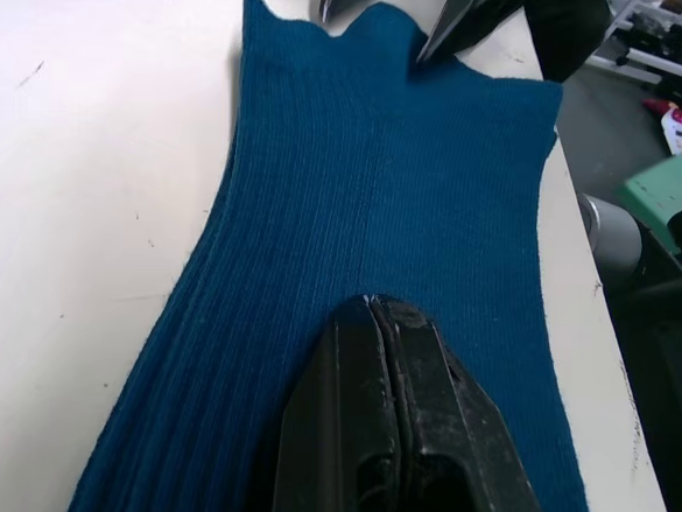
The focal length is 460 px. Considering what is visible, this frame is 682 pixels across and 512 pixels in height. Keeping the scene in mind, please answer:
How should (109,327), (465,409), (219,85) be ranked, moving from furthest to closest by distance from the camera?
(219,85) > (109,327) > (465,409)

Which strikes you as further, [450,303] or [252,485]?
[450,303]

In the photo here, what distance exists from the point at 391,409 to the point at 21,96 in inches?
4.56

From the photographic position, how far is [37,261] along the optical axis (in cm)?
9.0

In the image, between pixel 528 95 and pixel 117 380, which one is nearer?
pixel 117 380

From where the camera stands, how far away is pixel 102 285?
0.293 feet

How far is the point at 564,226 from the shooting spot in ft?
0.44

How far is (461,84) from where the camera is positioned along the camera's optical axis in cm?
15.1

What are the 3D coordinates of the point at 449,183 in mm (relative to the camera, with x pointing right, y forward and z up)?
(29, 127, 20)

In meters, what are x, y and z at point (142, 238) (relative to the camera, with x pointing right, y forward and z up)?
(-0.042, 0.097, 0.004)

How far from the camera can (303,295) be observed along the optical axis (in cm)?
9.4

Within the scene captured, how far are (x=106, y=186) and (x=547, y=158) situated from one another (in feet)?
0.41

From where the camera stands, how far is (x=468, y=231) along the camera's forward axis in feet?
0.40

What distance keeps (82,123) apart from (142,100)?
1.6cm

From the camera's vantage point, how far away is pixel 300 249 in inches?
3.97

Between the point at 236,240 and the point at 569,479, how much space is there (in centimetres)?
8.3

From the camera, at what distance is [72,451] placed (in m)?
0.07

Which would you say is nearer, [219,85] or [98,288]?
[98,288]

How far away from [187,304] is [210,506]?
39 millimetres

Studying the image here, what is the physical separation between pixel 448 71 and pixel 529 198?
0.171 ft

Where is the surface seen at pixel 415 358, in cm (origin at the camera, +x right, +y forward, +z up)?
(1.1, 6.7, -1.5)

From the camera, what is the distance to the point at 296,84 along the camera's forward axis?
12.1cm

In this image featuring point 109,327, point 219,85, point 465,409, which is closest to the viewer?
point 465,409
